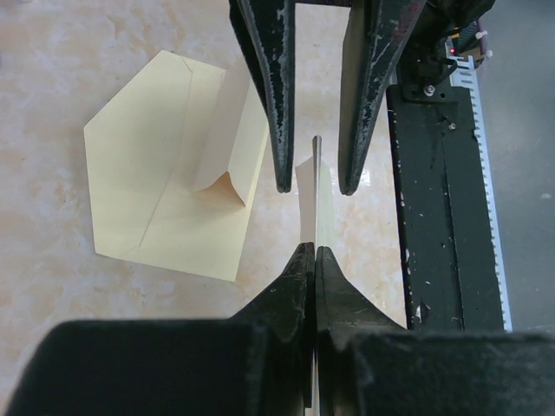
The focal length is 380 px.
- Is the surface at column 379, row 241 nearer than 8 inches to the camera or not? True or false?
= false
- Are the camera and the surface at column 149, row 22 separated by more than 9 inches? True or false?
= true
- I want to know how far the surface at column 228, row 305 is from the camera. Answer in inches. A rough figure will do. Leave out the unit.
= 14
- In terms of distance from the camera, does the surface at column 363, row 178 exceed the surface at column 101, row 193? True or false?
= true
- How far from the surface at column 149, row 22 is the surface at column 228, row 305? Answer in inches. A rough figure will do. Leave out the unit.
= 12
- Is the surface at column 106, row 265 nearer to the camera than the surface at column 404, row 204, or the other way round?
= surface at column 106, row 265
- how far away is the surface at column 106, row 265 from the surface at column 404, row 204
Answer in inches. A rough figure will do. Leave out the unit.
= 12
